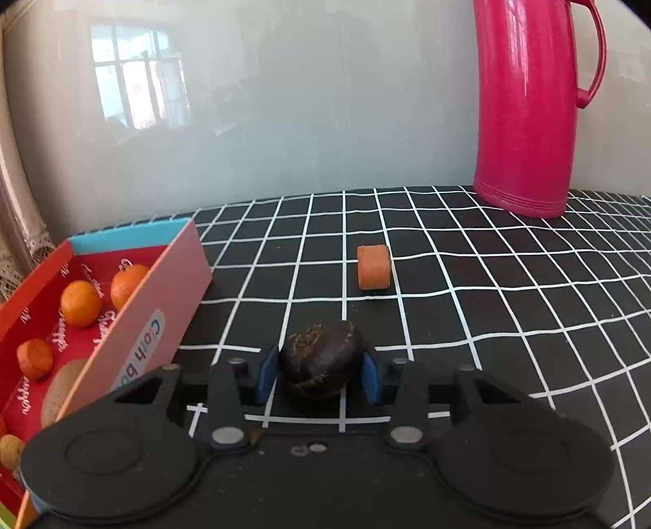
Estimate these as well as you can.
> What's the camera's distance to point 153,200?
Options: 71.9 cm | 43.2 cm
43.2 cm
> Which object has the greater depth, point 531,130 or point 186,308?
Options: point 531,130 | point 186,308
point 531,130
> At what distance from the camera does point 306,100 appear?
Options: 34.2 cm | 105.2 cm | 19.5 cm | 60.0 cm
34.2 cm
